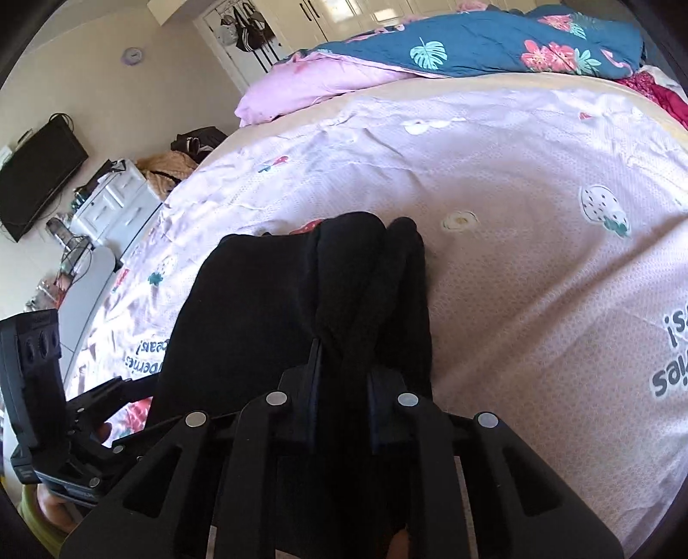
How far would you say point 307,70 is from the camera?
0.772 meters

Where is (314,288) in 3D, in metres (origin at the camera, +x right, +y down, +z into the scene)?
(-0.015, 0.003, 0.143)

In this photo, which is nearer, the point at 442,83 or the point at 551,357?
the point at 551,357

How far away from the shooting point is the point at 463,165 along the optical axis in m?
0.242

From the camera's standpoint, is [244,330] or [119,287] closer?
[244,330]

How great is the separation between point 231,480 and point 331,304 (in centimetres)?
9.1

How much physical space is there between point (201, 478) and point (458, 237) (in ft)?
0.697

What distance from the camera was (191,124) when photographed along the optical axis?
1934mm

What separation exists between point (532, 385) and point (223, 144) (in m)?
1.422

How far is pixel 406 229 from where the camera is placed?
158 mm

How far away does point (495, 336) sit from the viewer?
0.447 feet

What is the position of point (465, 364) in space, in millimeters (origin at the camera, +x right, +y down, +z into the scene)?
(71, 48, 136)

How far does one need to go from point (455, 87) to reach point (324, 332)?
642 millimetres

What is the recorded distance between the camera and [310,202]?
0.314 m

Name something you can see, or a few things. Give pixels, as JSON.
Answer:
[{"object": "wall television", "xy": [38, 171]}, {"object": "black garment", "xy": [257, 301]}, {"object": "bed stand white drawers", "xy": [115, 201]}]

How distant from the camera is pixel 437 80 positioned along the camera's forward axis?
533 mm

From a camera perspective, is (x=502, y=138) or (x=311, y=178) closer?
(x=502, y=138)

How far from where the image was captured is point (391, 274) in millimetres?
133
